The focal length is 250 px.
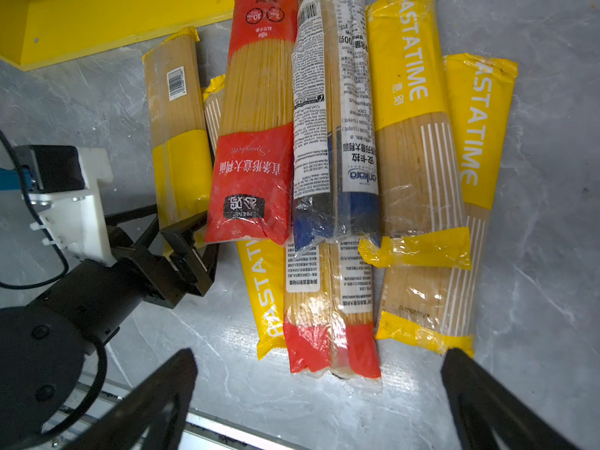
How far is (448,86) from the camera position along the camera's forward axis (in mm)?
227

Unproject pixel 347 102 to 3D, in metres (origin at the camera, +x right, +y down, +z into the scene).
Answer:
(0.044, -0.104, 0.223)

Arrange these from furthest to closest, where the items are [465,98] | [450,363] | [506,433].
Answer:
[465,98]
[450,363]
[506,433]

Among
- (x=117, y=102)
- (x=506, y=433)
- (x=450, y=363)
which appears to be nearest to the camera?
(x=506, y=433)

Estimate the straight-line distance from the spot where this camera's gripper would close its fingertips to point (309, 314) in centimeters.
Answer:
14.0

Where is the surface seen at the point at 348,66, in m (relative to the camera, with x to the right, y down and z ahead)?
(0.046, -0.140, 0.231)

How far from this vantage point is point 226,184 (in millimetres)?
244

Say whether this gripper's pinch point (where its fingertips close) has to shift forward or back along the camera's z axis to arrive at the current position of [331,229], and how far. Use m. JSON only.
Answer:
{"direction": "forward", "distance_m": 0.113}

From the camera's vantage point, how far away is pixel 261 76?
27.0cm

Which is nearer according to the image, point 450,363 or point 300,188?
point 450,363

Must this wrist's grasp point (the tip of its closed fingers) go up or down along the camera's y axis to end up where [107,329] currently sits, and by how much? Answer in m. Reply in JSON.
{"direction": "down", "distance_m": 0.029}

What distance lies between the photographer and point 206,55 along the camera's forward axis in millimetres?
353

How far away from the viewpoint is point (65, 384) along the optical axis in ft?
0.568

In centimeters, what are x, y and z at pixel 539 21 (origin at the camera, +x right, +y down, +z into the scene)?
(24.5, -19.6, 23.4)

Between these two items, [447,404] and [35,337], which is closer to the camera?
[35,337]

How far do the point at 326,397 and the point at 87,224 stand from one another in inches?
10.21

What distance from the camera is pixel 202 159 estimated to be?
0.991ft

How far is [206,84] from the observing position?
349 mm

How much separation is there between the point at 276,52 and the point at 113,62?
294mm

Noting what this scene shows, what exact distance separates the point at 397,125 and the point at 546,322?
0.689 feet

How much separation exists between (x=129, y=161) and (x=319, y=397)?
0.377 m

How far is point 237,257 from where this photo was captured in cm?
30.6

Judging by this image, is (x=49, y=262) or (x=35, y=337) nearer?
(x=35, y=337)

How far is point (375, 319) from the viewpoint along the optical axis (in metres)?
0.243

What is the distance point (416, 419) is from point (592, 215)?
236mm

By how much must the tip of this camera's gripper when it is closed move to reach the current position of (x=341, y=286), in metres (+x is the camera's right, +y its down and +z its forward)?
(0.032, 0.005, 0.133)

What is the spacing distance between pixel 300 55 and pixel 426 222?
0.635ft
